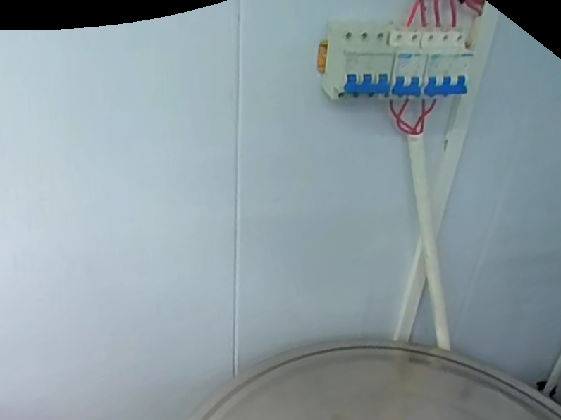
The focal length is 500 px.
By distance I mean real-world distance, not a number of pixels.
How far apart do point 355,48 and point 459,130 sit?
219mm

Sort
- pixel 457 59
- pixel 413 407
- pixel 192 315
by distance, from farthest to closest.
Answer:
pixel 192 315 → pixel 413 407 → pixel 457 59

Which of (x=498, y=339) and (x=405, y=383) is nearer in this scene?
(x=405, y=383)

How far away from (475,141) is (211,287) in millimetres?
667

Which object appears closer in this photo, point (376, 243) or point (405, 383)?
point (405, 383)

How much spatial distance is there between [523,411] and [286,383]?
32.0cm

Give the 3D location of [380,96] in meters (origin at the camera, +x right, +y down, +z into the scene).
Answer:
(0.114, -0.129, 0.565)

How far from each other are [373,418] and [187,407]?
12.96 inches

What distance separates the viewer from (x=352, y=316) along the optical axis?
842mm

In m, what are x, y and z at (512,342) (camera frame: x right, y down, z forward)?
(0.491, 0.279, 1.050)

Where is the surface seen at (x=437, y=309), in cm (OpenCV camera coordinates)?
(24.0, 15.3, 76.1)

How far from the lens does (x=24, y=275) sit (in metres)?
0.648

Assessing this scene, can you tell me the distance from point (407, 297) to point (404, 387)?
0.470 ft

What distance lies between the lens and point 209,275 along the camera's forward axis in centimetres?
71.7

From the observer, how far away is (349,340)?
33.55 inches

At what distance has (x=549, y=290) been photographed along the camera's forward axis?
956 millimetres

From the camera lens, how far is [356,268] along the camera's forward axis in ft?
2.643

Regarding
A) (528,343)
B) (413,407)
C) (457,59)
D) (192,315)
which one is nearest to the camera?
(457,59)

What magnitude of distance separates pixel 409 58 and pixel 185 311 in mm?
470

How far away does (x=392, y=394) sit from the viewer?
673 mm

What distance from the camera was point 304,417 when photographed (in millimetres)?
632

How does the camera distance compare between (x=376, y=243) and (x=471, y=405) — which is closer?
(x=471, y=405)

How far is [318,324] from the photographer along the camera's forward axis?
33.85 inches
